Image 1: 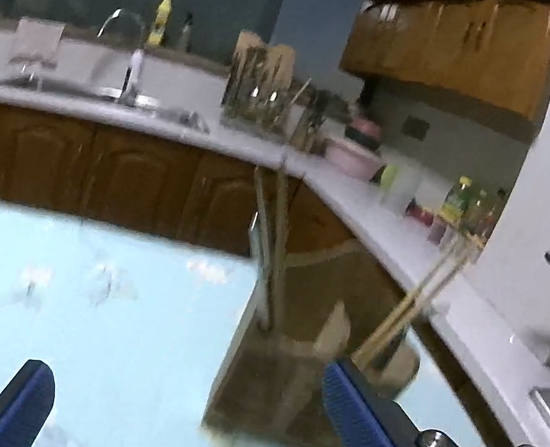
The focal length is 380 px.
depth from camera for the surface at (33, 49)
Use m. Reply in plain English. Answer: The estimated depth of the surface at (33, 49) from the camera is 1.31m.
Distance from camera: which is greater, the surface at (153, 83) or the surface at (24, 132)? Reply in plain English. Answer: From the camera's viewpoint, the farther of the surface at (153, 83) and the surface at (24, 132) is the surface at (153, 83).
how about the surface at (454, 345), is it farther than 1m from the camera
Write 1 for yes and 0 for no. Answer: 0
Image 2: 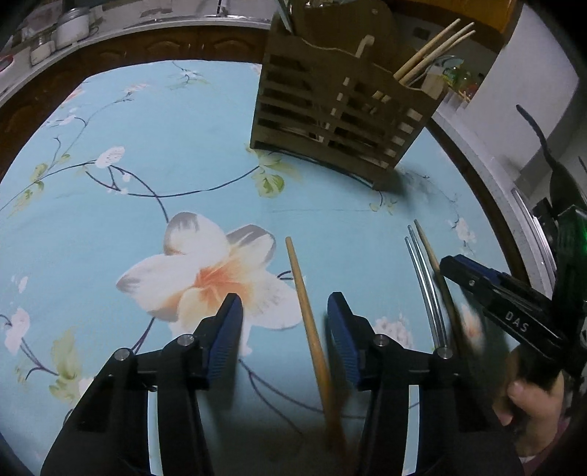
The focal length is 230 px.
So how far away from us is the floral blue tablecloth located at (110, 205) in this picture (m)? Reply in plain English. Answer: Relative to the camera, the floral blue tablecloth located at (110, 205) sits at a depth of 0.14m.
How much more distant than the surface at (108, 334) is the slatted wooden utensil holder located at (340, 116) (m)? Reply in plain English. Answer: How much farther the slatted wooden utensil holder located at (340, 116) is than the surface at (108, 334) from the camera: 0.07m.
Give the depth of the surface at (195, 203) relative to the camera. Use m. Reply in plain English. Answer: The depth of the surface at (195, 203) is 0.16m.
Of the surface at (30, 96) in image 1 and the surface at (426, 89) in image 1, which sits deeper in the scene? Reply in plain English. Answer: Of the surface at (30, 96) in image 1 and the surface at (426, 89) in image 1, the one farther from the camera is the surface at (426, 89) in image 1.
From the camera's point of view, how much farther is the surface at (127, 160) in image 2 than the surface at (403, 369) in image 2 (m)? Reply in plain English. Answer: Measured from the camera, the surface at (127, 160) in image 2 sits behind the surface at (403, 369) in image 2 by 0.10m.
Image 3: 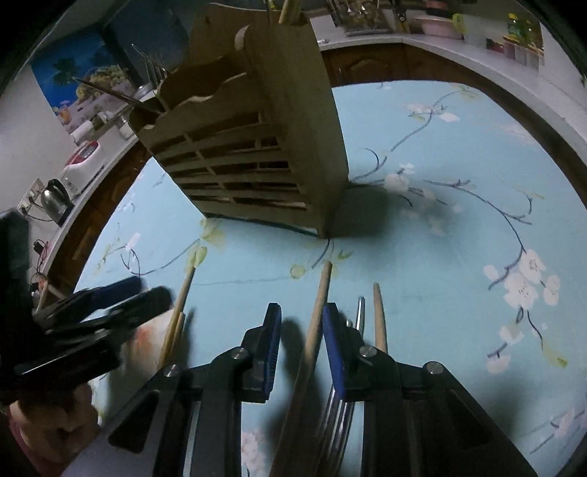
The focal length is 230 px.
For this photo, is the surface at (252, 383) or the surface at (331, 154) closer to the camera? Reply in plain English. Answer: Between the surface at (252, 383) and the surface at (331, 154), the lens is nearest to the surface at (252, 383).
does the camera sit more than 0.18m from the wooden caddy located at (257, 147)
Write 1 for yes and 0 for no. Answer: 0
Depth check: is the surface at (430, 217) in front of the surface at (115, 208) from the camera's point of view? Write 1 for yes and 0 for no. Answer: 1
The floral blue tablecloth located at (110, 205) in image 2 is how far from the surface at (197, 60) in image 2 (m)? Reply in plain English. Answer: The distance of the surface at (197, 60) in image 2 from the floral blue tablecloth located at (110, 205) in image 2 is about 0.39m.
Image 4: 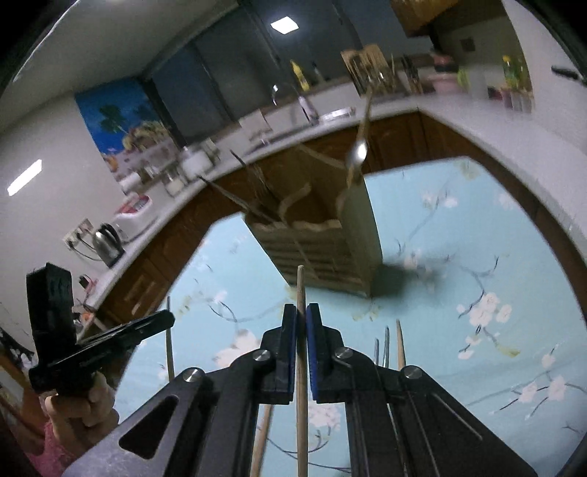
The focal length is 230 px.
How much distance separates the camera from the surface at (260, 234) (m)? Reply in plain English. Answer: In this image, the depth of the surface at (260, 234) is roughly 0.30m.
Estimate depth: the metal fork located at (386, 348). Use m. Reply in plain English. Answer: The camera is separated from the metal fork located at (386, 348) by 0.21m.
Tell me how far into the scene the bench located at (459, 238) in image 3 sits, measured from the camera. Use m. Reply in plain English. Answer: The camera is separated from the bench located at (459, 238) in image 3 by 0.12m.
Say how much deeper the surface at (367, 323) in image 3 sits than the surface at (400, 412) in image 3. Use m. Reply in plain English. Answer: From the camera, the surface at (367, 323) in image 3 is more distant than the surface at (400, 412) in image 3 by 0.07m.
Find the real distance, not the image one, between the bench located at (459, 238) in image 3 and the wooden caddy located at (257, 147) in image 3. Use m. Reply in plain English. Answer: The bench located at (459, 238) in image 3 and the wooden caddy located at (257, 147) in image 3 sit about 0.14m from each other.
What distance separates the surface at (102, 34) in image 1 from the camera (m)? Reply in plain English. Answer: Looking through the camera, the surface at (102, 34) in image 1 is about 1.42m away.
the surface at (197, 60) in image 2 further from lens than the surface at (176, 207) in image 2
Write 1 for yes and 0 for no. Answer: 1
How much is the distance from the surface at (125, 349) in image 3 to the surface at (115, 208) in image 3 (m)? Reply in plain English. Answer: The estimated distance from the surface at (115, 208) in image 3 to the surface at (125, 349) in image 3 is 1.06m.
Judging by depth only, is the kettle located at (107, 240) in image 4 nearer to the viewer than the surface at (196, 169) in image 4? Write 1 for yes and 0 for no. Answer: 1
